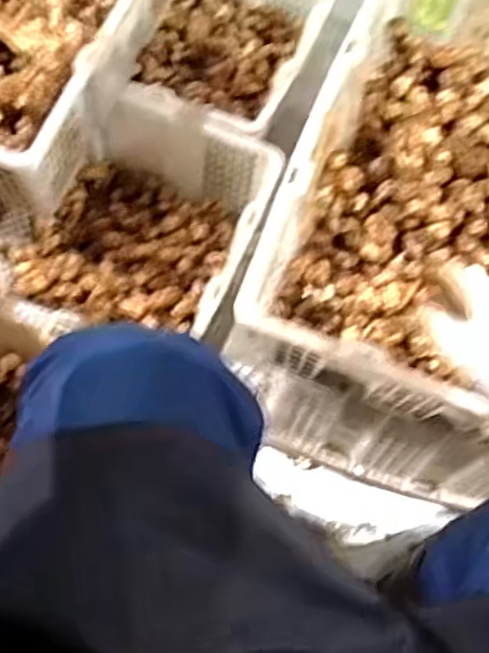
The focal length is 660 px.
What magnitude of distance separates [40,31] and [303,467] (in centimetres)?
65.6

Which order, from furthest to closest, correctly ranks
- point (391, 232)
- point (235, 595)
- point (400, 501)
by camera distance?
point (400, 501)
point (391, 232)
point (235, 595)

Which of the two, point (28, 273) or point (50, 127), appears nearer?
point (50, 127)

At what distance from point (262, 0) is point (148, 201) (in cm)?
43.5

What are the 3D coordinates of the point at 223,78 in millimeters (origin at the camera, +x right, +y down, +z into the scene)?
(-34, -388, 1061)

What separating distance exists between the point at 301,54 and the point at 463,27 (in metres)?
0.289

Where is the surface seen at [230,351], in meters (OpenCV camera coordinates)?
(-0.022, 0.037, 0.967)

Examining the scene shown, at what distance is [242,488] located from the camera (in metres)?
0.417

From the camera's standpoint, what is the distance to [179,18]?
1.109 m

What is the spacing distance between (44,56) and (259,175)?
31.9 centimetres

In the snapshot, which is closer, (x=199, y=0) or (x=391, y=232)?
(x=391, y=232)

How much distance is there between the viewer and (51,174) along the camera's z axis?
81.1 centimetres

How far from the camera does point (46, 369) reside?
44.6cm

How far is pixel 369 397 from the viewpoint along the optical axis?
688 mm

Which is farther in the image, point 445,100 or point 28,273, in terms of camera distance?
point 28,273

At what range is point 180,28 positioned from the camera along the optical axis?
1103mm

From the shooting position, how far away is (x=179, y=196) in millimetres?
1035

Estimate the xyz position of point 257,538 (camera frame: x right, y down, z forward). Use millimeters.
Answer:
(8, 133, 412)

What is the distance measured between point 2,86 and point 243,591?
2.121 feet

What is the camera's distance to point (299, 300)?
684 mm

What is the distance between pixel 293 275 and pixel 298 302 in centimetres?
2.9

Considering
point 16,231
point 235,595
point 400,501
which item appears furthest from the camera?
point 16,231

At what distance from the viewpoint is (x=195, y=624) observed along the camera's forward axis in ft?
1.297
